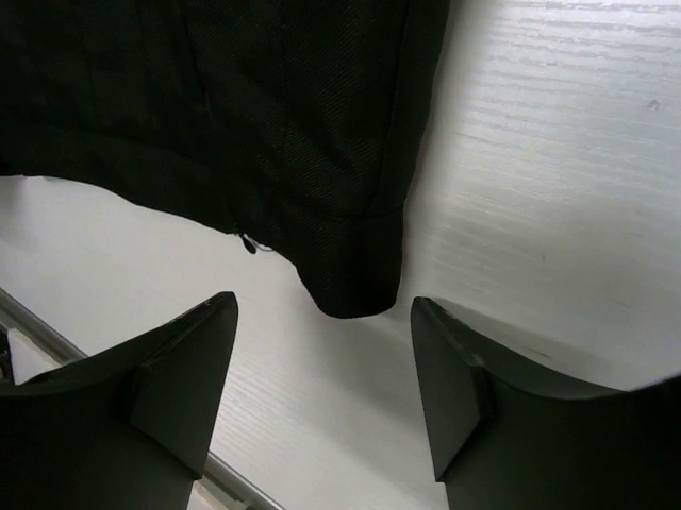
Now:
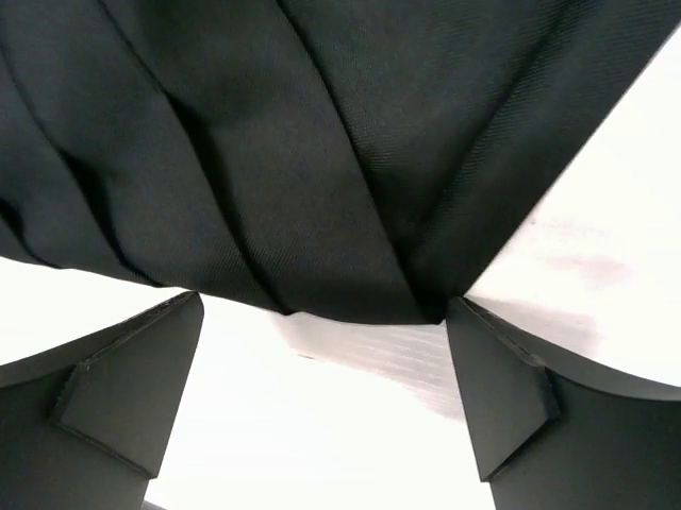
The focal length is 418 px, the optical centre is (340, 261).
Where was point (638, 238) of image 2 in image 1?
out of view
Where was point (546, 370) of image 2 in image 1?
on the gripper
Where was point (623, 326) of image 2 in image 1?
out of view
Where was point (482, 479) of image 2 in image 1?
on the gripper
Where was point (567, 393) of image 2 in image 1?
on the gripper
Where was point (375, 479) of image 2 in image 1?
out of view
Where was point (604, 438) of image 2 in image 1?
on the gripper
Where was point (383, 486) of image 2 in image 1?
out of view
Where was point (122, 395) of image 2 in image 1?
on the gripper
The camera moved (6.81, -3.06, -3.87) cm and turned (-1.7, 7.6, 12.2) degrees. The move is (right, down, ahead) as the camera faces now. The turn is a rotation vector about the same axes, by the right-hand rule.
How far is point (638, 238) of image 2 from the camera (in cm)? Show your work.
Same point in image 1: out of view, so can't triangulate
Depth by eye ≈ 11.9 cm
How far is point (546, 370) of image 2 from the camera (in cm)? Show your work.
Same point in image 1: it moves with the camera, so can't triangulate
Depth by eye ≈ 8.2 cm
